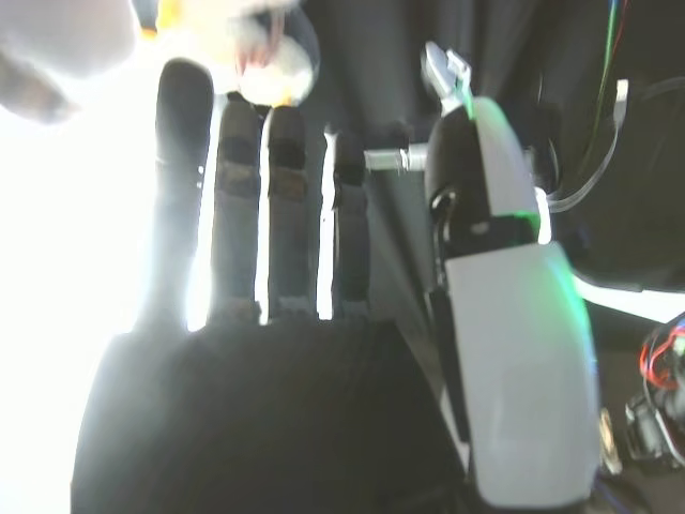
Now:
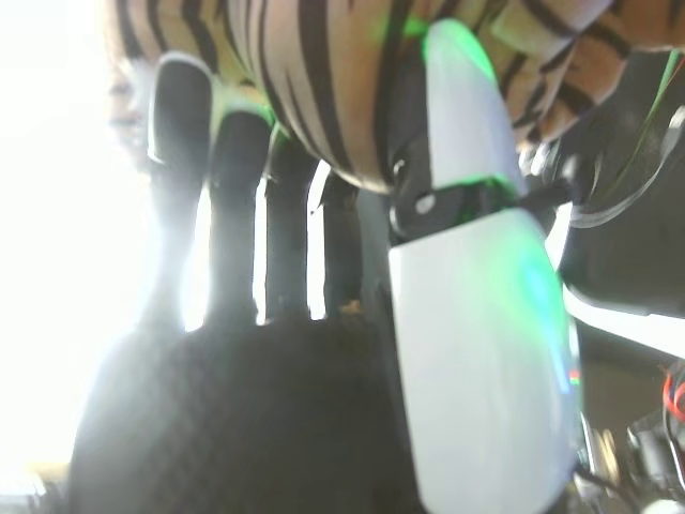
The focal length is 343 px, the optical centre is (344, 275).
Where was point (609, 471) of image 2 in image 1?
[603, 441]
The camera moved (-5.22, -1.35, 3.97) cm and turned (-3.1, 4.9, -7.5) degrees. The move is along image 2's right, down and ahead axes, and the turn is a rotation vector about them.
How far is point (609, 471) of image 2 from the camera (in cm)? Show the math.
In image 1: (603, 441)
Lens distortion: too large to triangulate
Depth ≈ 31.8 cm
